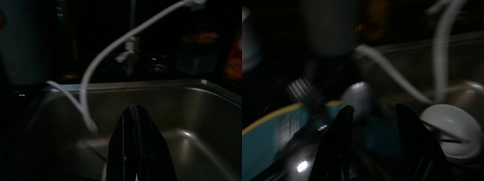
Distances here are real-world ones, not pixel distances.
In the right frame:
distance from the spot at (248, 50) to the spot at (439, 134) is roughly 47.5 centimeters
Of the spot at (416, 96) and the spot at (248, 50), the camera is closer to the spot at (248, 50).
From the camera's viewpoint, the closer of the spot at (274, 144) and the spot at (382, 13) is the spot at (274, 144).
From the viewpoint of this photo, the spot at (332, 108) is 20.5 centimeters away.
The camera depth at the spot at (382, 60) is 36.8 centimeters.
From the lens, the spot at (439, 134) is about 41.5 centimeters away.
The distance separating the spot at (274, 144) and the spot at (332, 108) is roughly 7.7 centimeters.
